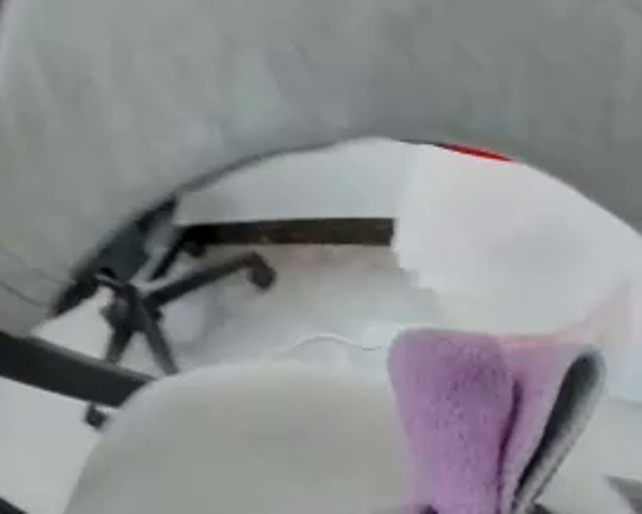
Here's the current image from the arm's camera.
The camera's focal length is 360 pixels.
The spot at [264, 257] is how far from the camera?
111.2 centimeters
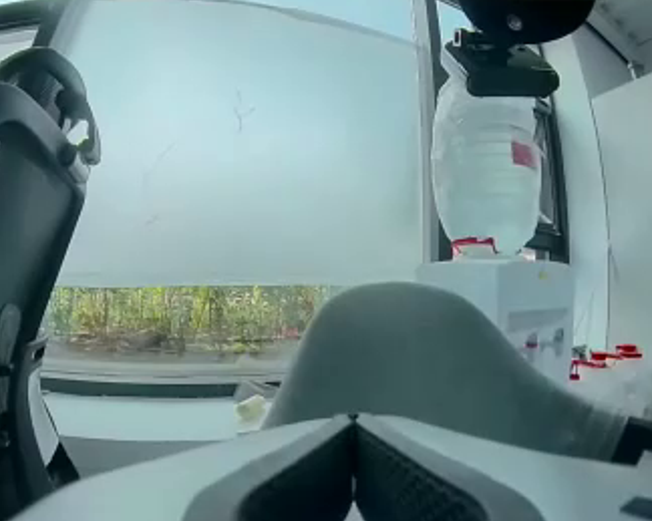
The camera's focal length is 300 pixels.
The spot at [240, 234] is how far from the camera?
107.4 centimeters
